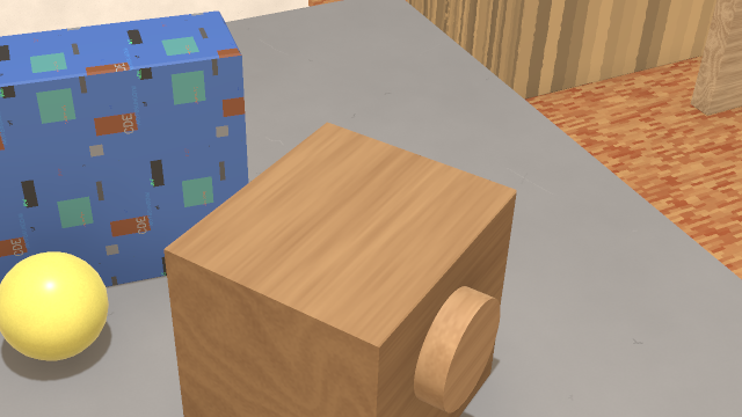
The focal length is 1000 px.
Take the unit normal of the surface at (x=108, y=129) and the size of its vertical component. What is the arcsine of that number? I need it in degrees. Roughly 0°
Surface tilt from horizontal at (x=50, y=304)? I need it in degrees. Roughly 48°
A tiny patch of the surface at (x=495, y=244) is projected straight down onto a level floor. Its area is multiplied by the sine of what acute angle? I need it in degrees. Roughly 0°
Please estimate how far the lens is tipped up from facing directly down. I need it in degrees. Roughly 54°
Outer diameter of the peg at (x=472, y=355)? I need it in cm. Roughly 4.1 centimeters
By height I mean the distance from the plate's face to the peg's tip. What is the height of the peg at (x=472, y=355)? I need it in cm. Roughly 1.1 centimeters
